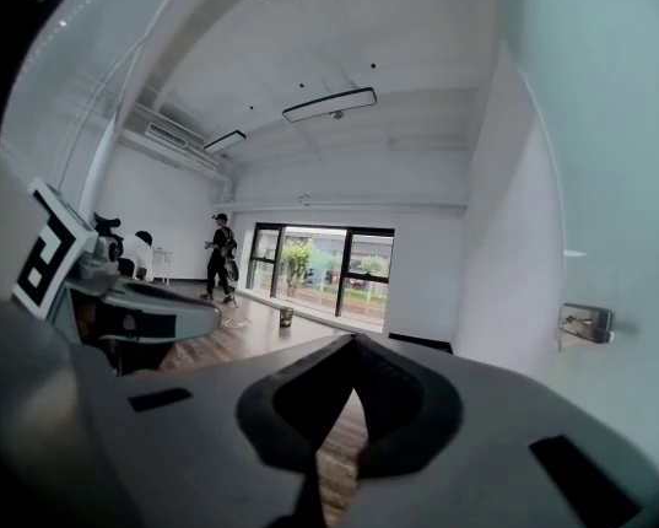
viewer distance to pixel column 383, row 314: 3.12 m
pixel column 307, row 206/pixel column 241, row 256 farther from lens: pixel column 241, row 256
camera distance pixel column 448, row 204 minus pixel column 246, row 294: -2.29 m
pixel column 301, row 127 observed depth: 2.80 m
